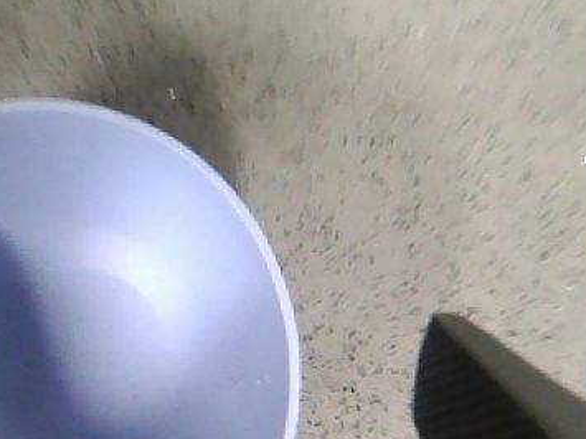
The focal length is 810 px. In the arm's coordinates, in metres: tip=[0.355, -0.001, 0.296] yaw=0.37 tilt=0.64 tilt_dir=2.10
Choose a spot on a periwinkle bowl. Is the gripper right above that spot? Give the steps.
Periwinkle bowl: pixel (30, 327)
Going straight down, the gripper lands at: (238, 385)
Gap right in the picture ≈ -0.073 m
Gap up in the picture ≈ 0.021 m
Picture right, in the arm's axes = (cos(yaw), sin(yaw)) = (cos(0.37), sin(0.37)) = (0.932, 0.362)
Picture up, in the arm's axes = (-sin(yaw), cos(yaw)) = (-0.362, 0.932)
Move = gap right · picture right + gap up · picture up = -0.073 · (0.932, 0.362) + 0.021 · (-0.362, 0.932) = (-0.076, -0.007) m
Goal = tip + move = (0.355, -0.001) + (-0.076, -0.007) = (0.279, -0.008) m
Length of the move = √((-0.076)² + (-0.007)²) = 0.076 m
Lined up (within 0.02 m)? 0.076 ≥ 0.02, so no
